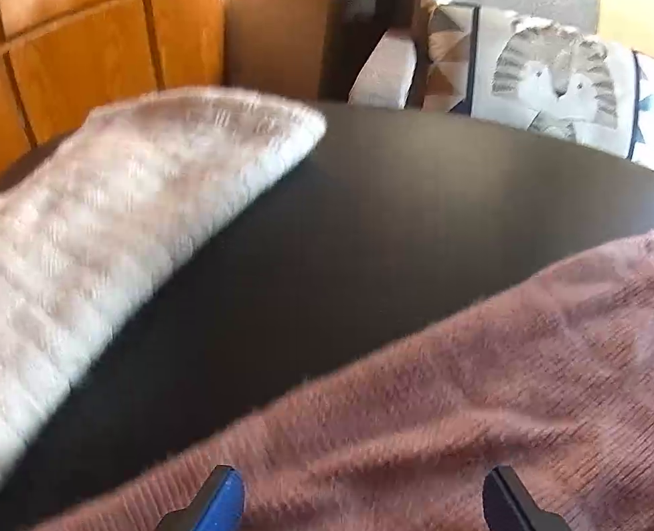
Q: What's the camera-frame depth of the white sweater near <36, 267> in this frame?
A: It's about 7.2 in away.
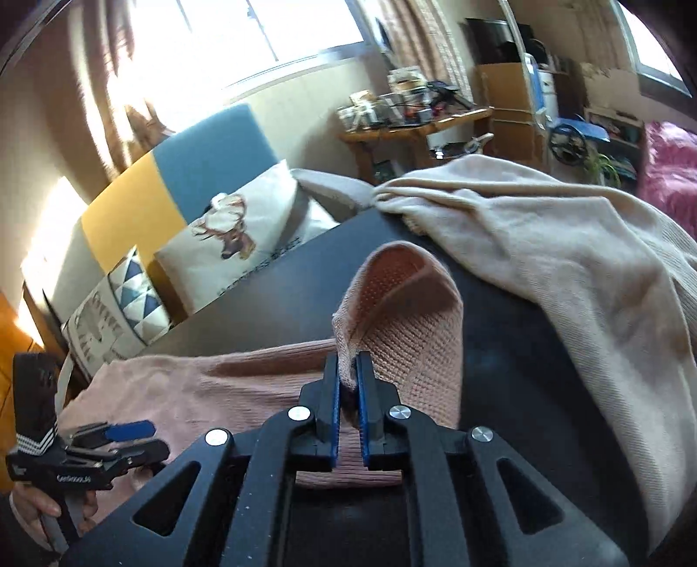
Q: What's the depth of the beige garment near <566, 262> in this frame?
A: It's about 6.9 in away.
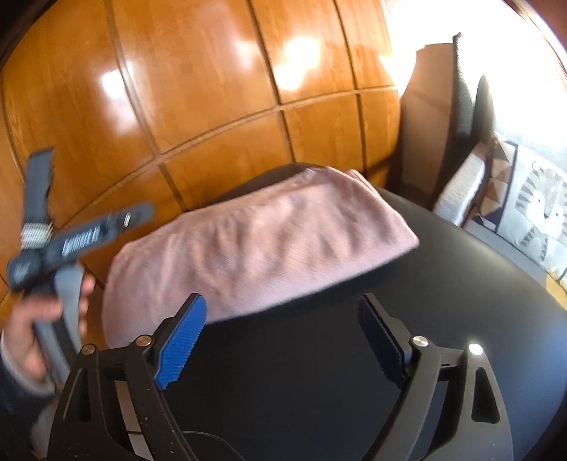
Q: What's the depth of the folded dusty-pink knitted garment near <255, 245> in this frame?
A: It's about 11.0 in away.
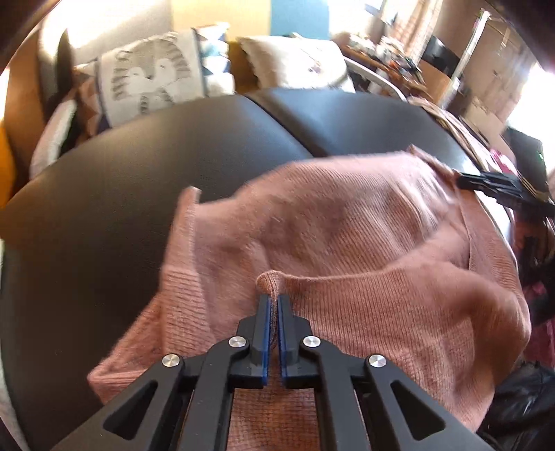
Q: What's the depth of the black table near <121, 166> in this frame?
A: It's about 7.5 in away.
